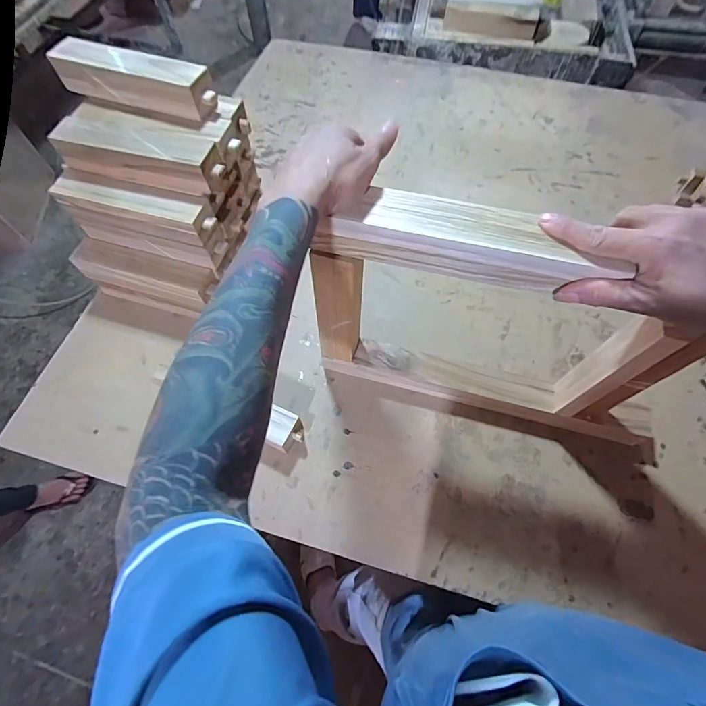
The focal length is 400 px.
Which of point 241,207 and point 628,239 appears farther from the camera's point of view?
point 241,207

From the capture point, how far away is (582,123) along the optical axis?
0.870 metres

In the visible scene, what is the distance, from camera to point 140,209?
519 millimetres

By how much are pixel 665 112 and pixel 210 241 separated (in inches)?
40.27

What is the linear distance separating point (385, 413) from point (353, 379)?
70mm

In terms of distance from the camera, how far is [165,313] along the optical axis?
0.657 meters

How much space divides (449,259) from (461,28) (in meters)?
0.943

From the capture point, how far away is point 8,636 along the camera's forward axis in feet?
3.759

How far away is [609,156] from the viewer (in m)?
0.838

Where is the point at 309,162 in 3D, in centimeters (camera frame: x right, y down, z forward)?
(-3.3, -14.6, 30.5)

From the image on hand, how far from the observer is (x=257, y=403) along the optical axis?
247 mm

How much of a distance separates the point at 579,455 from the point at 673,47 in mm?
1268

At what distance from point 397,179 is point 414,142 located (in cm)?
13.3

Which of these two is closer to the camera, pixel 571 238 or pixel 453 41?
pixel 571 238

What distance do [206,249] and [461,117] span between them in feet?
2.182

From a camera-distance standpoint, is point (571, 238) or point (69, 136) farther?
point (69, 136)

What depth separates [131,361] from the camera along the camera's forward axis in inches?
24.37

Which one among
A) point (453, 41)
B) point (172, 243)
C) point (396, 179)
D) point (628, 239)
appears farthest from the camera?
point (453, 41)

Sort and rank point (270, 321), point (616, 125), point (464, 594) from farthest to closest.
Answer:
point (616, 125) > point (464, 594) > point (270, 321)

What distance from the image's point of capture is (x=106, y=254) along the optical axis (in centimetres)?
59.9

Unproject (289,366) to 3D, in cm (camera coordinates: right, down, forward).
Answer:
(-10.0, 2.2, 62.5)

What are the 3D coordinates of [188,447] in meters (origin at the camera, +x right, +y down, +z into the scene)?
(-0.087, 0.050, 0.213)

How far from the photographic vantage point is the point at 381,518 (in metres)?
0.522
